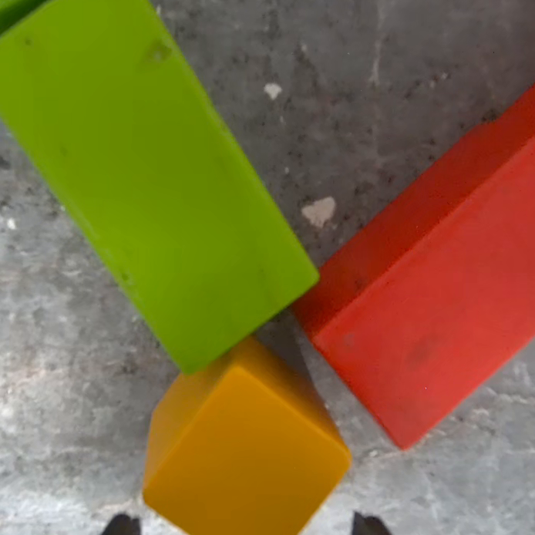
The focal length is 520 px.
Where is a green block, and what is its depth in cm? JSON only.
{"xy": [92, 89], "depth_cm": 8.3}
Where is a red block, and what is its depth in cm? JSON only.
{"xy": [509, 227], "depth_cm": 9.4}
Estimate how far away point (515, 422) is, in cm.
13.4
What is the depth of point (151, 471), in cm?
9.4
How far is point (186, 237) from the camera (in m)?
0.088
